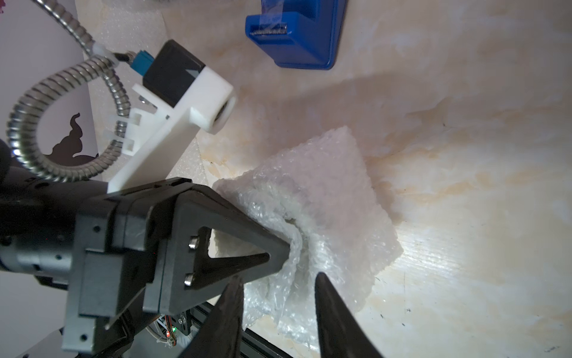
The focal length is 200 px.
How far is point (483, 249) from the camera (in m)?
0.150
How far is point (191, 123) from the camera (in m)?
0.124
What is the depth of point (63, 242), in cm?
10.9
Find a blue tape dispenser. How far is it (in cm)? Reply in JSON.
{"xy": [295, 30], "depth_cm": 13.6}
